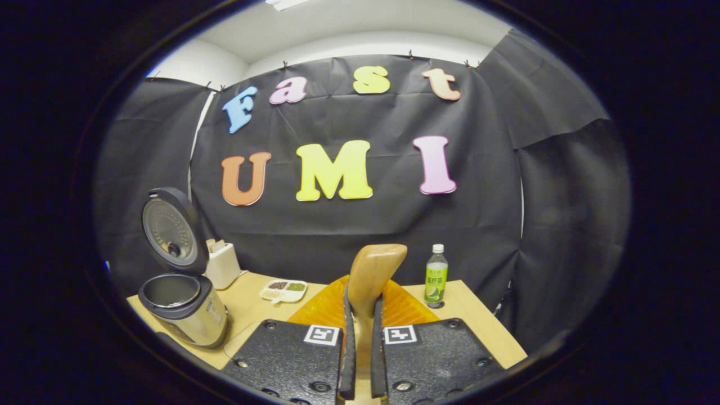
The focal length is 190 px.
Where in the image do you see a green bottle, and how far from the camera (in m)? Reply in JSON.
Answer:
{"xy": [436, 278], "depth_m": 0.447}

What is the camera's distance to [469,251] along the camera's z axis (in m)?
0.730

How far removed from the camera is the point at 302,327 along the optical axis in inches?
2.42

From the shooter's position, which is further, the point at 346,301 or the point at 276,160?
the point at 276,160

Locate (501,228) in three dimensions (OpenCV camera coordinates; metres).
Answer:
(0.689, 0.121, 0.687)

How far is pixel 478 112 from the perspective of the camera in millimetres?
698

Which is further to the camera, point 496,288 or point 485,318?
point 496,288

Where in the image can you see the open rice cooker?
(185, 306)

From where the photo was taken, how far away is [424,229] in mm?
777

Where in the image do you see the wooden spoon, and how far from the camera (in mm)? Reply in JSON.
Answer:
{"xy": [374, 270], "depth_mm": 97}

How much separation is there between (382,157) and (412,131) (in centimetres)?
21.6

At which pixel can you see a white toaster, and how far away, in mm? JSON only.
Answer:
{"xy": [223, 264], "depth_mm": 526}

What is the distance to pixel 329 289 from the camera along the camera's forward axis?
0.113 meters

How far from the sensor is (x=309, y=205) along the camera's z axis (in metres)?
0.818

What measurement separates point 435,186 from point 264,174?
822 mm

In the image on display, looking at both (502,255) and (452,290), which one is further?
(502,255)

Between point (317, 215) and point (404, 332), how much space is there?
0.791 metres

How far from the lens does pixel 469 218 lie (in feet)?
2.409

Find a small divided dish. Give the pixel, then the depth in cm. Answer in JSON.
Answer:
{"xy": [283, 290], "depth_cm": 55.7}

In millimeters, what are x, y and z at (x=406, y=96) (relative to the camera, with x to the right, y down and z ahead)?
(241, -676, 780)

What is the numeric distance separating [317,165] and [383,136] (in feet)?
1.159

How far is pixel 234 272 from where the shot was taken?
60.2 centimetres
